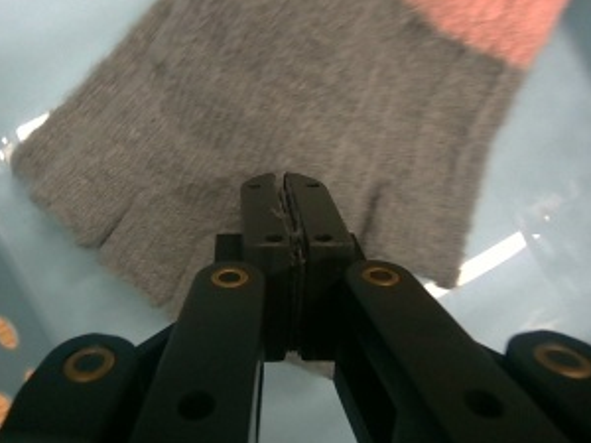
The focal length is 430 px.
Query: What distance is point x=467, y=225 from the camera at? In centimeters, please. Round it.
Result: 14cm
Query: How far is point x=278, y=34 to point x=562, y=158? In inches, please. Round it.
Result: 4in
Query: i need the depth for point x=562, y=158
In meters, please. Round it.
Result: 0.15m
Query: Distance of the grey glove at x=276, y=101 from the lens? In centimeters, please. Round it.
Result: 13cm
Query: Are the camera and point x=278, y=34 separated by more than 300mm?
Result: No
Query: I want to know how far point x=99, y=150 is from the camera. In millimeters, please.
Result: 122mm
